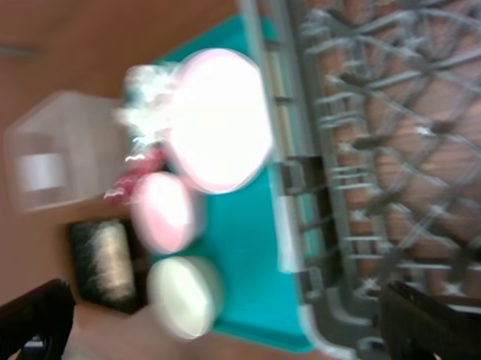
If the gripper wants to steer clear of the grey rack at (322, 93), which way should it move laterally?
Left.
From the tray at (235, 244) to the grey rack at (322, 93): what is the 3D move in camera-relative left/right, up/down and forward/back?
8.2 centimeters right, 17.3 centimeters up, 12.6 centimeters back.
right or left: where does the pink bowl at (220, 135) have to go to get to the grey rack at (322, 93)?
Right.
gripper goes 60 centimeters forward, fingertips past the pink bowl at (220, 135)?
Yes.
